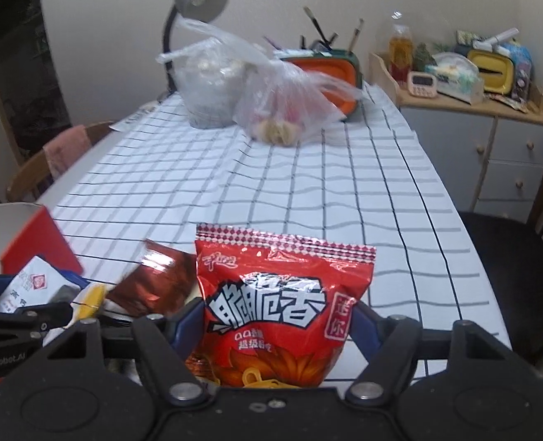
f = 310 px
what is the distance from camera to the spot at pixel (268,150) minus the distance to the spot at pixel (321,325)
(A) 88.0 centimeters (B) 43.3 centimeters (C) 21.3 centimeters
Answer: (B)
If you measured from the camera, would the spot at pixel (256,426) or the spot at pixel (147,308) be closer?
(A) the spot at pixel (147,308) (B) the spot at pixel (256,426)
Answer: (B)
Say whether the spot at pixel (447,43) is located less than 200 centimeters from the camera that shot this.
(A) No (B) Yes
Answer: (B)
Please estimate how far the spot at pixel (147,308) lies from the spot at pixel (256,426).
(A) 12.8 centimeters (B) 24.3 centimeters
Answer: (B)
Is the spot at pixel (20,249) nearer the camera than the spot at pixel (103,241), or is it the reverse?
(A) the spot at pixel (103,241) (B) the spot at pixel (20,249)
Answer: (B)
